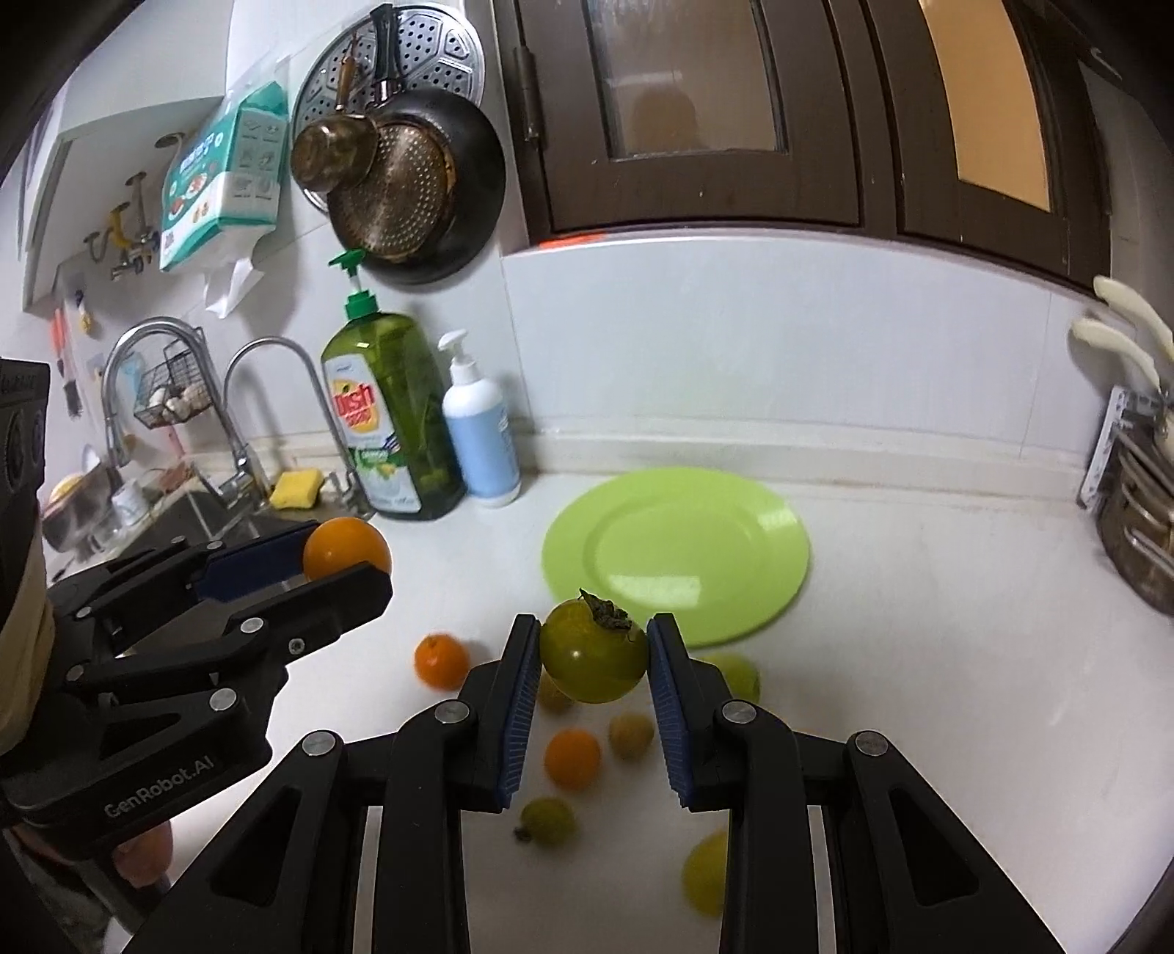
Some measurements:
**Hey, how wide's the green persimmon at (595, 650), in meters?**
0.03 m.

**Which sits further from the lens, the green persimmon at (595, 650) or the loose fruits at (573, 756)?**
The loose fruits.

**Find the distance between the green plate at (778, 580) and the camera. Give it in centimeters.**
32 cm.

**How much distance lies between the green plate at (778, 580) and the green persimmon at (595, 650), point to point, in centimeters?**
25 cm.

